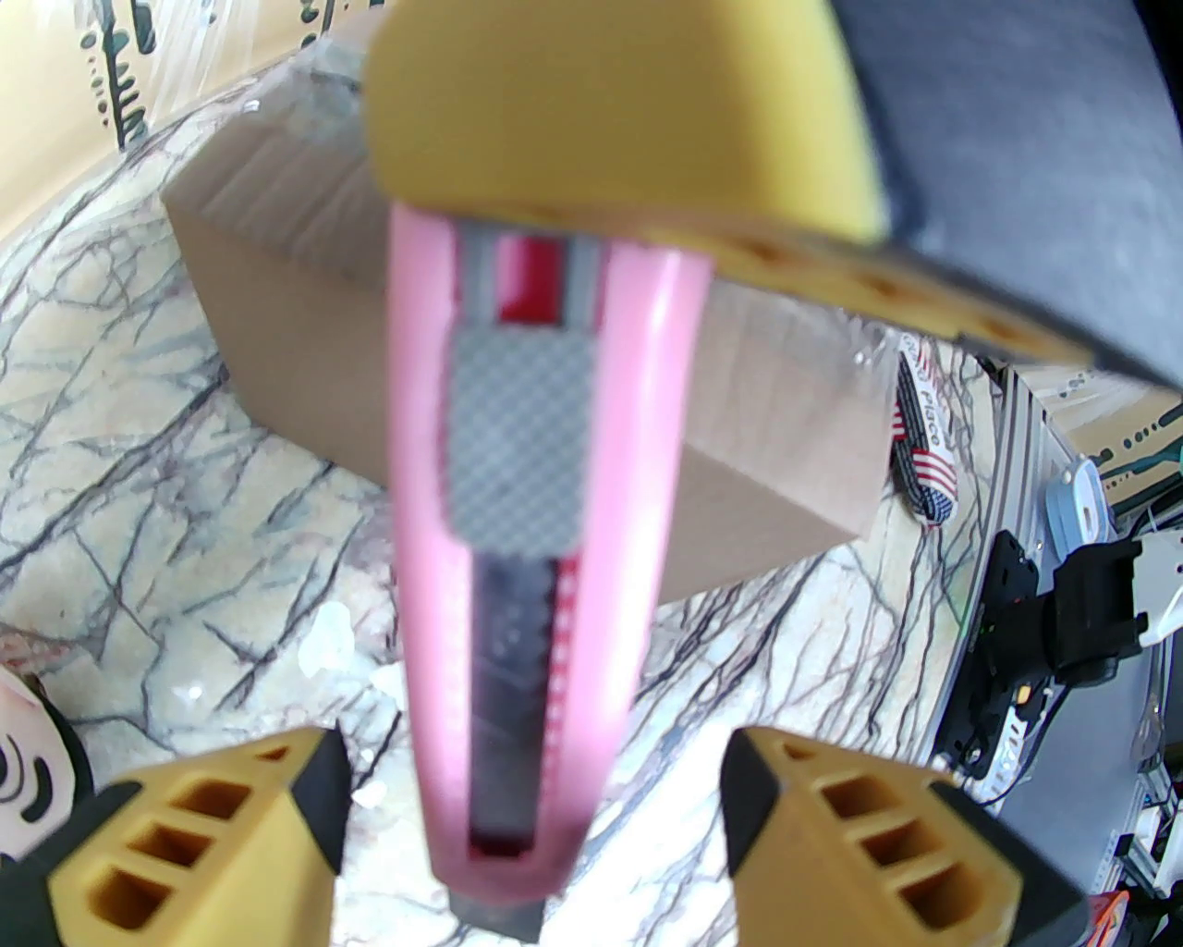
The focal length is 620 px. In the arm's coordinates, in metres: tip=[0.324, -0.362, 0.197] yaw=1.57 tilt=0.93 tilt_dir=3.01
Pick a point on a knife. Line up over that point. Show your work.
Knife: at (518, 574)
Going straight down, the gripper lands at: (504, 739)
Offset right in the picture ≈ -0.006 m (as if seen from straight overhead; perspective puts the point's pixel right of the landing spot)
Offset up in the picture ≈ 0.017 m
Picture right, in the arm's axes = (cos(yaw), sin(yaw)) = (cos(1.57), sin(1.57)) = (0.001, 1.000)
Picture up, in the arm's axes = (-sin(yaw), cos(yaw)) = (-1.000, 0.001)
Move = offset right × picture right + offset up × picture up = -0.006 × (0.001, 1.000) + 0.017 × (-1.000, 0.001) = (-0.017, -0.006) m
Target = tip + move = (0.324, -0.362) + (-0.017, -0.006) = (0.307, -0.368) m
Distance to move = √((-0.017)² + (-0.006)²) = 0.018 m
Already lined up (within 0.02 m)? 0.018 < 0.02, so yes
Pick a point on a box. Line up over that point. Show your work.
Box: at (306, 304)
Going straight down, the gripper lands at: (504, 739)
Offset right in the picture ≈ -0.051 m
Offset up in the picture ≈ 0.113 m
Picture right, in the arm's axes = (cos(yaw), sin(yaw)) = (cos(1.57), sin(1.57)) = (0.001, 1.000)
Picture up, in the arm's axes = (-sin(yaw), cos(yaw)) = (-1.000, 0.001)
Move = offset right × picture right + offset up × picture up = -0.051 × (0.001, 1.000) + 0.113 × (-1.000, 0.001) = (-0.113, -0.051) m
Target = tip + move = (0.324, -0.362) + (-0.113, -0.051) = (0.211, -0.413) m
Distance to move = √((-0.113)² + (-0.051)²) = 0.124 m
Already lined up (within 0.02 m)? 0.124 ≥ 0.02, so no
